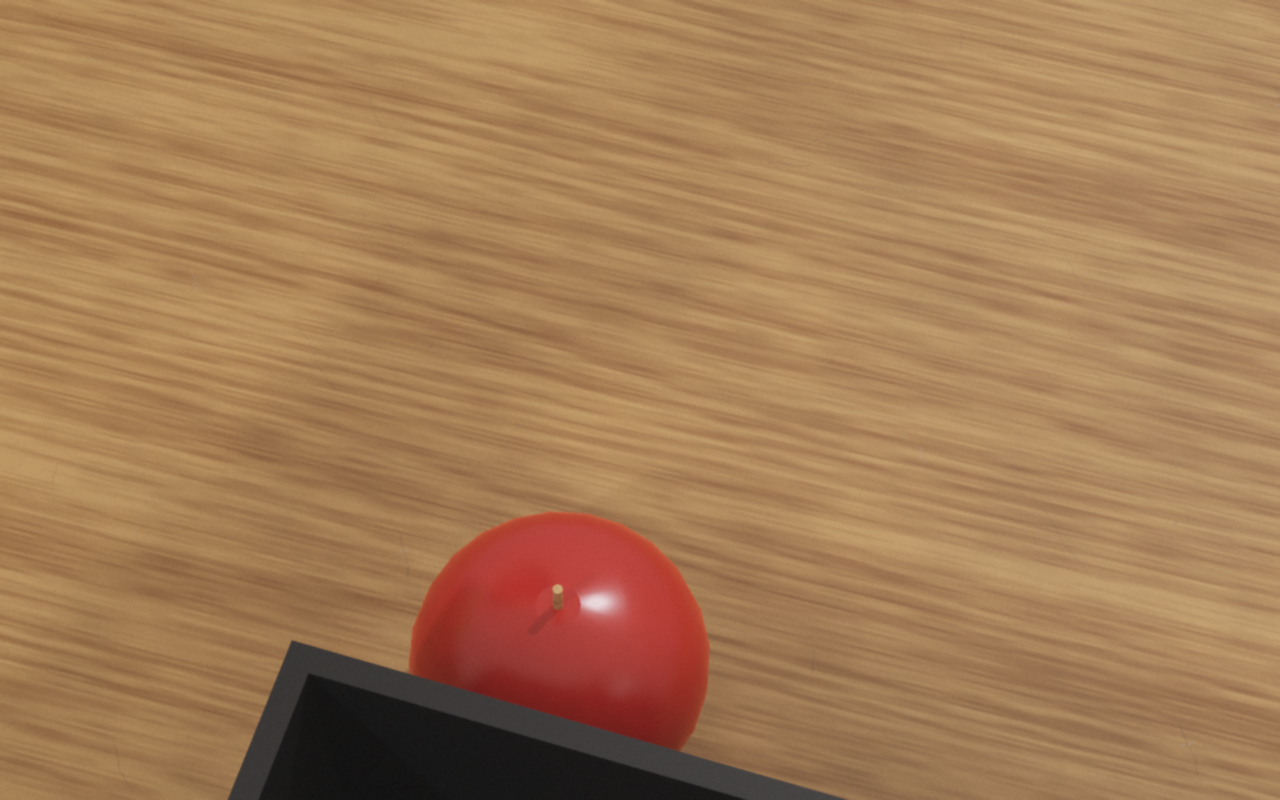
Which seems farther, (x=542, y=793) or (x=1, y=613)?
(x=1, y=613)

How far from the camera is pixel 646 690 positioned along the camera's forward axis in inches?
22.62

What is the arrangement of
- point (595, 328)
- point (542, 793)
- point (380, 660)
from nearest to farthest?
point (542, 793), point (380, 660), point (595, 328)

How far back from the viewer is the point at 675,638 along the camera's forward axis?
583mm

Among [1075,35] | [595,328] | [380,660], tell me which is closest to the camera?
[380,660]

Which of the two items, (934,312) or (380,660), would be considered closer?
(380,660)

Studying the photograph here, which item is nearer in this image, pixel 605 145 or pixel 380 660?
pixel 380 660

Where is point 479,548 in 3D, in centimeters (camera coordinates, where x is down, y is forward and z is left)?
(3.9, 59.4, 4.2)

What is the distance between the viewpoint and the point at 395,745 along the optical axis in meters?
0.542

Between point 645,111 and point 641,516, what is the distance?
0.149 m

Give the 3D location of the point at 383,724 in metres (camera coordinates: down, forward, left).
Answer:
(0.077, 0.531, 0.061)

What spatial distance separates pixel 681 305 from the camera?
27.78 inches

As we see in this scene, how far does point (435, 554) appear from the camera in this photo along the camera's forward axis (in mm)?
662

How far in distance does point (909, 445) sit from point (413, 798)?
198 millimetres

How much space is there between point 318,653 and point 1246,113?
390mm

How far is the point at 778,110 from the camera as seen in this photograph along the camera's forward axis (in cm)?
74.3

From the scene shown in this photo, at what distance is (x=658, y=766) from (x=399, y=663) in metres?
0.158

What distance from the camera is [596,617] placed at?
57.4 cm

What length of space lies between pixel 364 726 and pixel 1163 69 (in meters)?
0.376

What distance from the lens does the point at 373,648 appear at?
2.124 feet

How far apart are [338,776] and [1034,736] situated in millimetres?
199

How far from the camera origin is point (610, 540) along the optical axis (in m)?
0.591

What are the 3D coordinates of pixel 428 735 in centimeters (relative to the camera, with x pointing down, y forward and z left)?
(7.9, 52.8, 5.0)
